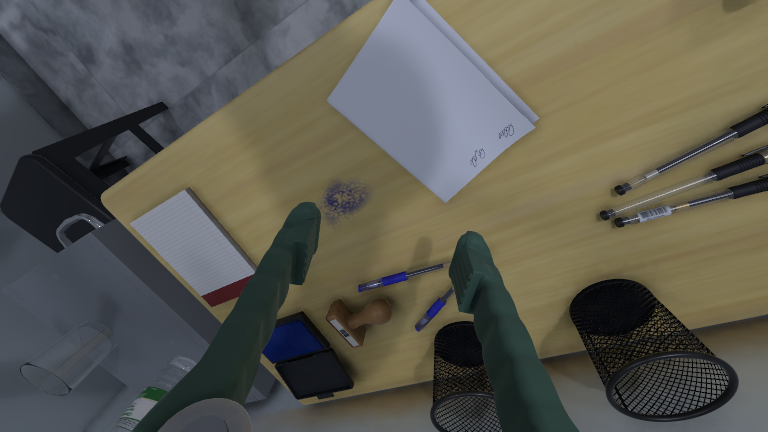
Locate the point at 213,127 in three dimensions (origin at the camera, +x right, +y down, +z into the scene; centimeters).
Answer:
(-17.1, -8.9, 29.6)

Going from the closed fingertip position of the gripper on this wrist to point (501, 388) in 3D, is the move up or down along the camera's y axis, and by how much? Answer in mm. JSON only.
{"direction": "down", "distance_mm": 42}

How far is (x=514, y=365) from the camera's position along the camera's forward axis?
9.5 cm

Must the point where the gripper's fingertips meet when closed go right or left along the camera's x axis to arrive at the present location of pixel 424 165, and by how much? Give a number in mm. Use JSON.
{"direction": "right", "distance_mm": 37}

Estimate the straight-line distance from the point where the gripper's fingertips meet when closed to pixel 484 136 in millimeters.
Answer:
151

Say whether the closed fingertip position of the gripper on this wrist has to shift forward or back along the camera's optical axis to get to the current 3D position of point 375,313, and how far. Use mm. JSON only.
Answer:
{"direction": "forward", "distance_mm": 172}

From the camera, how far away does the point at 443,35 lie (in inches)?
8.96

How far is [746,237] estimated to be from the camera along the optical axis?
275 mm

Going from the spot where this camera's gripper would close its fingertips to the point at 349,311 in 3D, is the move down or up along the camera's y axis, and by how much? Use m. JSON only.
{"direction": "down", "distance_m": 0.109}

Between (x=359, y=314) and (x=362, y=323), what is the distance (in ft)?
0.038

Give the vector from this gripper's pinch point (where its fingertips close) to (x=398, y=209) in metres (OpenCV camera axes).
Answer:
(0.013, -0.023, 0.135)

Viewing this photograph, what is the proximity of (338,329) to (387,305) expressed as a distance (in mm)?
70

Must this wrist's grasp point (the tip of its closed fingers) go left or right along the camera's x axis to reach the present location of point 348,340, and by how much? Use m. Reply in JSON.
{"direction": "left", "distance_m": 0.047}

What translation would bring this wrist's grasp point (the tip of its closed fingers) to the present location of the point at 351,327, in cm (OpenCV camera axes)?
(-4.3, 12.5, 19.5)

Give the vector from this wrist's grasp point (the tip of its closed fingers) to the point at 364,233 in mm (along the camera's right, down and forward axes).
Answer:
(-24, 4, 155)

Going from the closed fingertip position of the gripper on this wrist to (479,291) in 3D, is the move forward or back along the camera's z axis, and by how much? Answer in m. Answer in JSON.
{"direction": "back", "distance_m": 0.036}

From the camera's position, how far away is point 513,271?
1.074 feet

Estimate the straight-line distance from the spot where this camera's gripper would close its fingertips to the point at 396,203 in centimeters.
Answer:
13.5

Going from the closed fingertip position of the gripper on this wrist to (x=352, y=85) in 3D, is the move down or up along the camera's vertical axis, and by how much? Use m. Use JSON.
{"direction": "up", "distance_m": 0.130}
